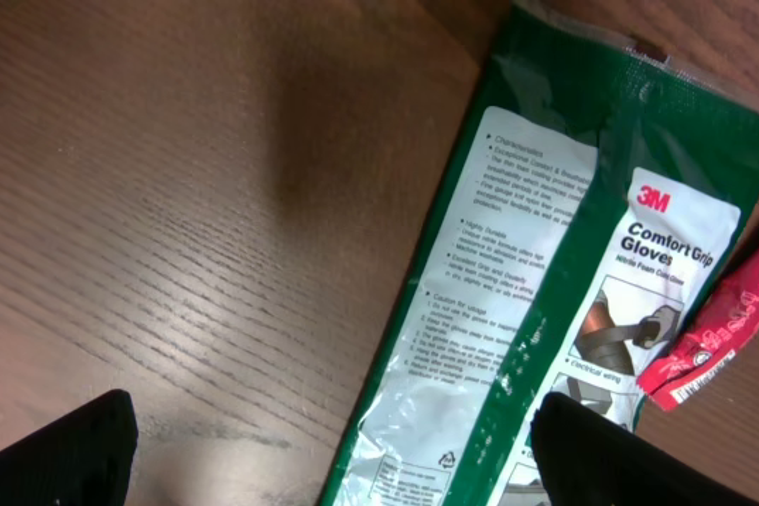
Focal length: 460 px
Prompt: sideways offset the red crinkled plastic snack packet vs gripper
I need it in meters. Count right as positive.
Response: 0.182

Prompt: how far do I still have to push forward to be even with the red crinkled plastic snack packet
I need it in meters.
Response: 0.100

